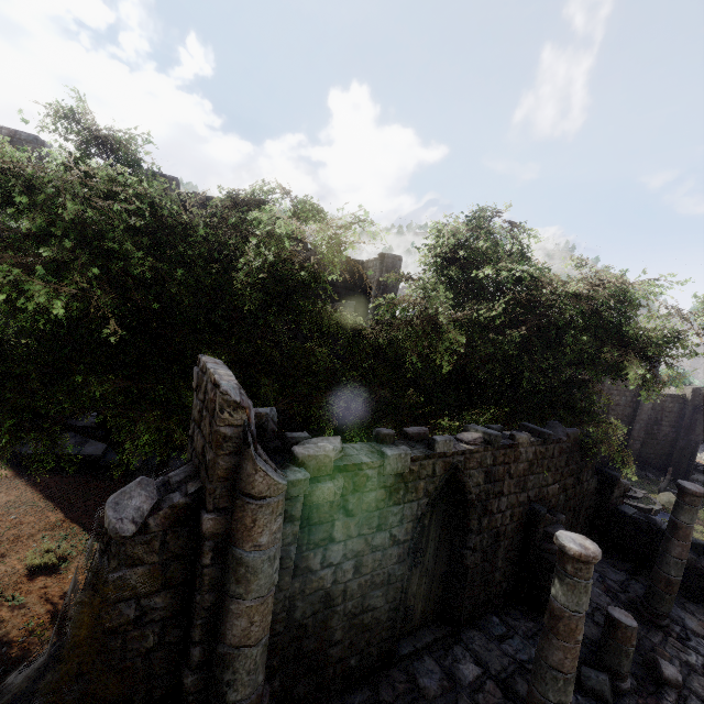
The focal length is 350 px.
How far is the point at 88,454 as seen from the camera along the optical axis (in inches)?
570

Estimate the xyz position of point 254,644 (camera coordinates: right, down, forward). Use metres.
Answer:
(-1.23, 3.68, 4.43)

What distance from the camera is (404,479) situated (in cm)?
649

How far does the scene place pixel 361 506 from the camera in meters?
5.96

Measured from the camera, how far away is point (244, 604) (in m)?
4.32

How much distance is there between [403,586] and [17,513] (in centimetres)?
1230

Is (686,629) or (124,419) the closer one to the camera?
(124,419)

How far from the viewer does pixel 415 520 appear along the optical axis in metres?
6.87

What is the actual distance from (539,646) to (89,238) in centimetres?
1016

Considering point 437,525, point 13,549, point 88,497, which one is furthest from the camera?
point 88,497

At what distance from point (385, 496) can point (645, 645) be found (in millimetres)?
8892

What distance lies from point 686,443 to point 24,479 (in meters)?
49.1

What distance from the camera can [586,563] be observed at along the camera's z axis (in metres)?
5.27

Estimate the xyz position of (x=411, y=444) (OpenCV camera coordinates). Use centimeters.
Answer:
(120, 187, 707)

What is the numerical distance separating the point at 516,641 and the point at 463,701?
2.42 metres

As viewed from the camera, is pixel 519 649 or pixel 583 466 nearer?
pixel 519 649

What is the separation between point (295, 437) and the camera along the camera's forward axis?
5.61m

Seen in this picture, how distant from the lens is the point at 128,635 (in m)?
4.17

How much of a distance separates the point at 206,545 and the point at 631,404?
40.5 metres

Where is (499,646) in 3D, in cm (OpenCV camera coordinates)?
(342, 681, 815)

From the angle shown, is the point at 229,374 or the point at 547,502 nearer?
the point at 229,374

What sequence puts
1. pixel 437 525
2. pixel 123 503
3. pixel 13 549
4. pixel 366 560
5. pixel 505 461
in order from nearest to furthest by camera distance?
pixel 123 503 < pixel 366 560 < pixel 437 525 < pixel 505 461 < pixel 13 549

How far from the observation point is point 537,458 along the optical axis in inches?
373
